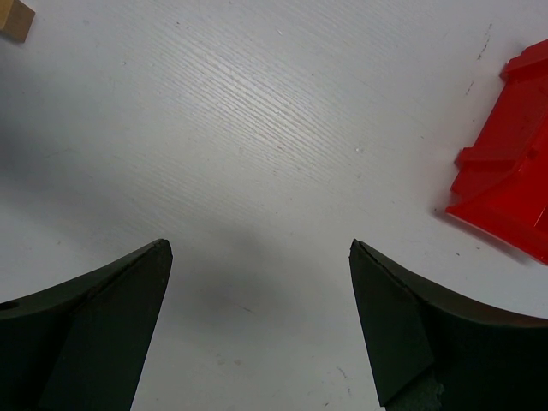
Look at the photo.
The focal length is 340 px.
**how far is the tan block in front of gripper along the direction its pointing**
Looks like 184 millimetres.

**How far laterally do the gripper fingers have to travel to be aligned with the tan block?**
I'd say 183 millimetres left.

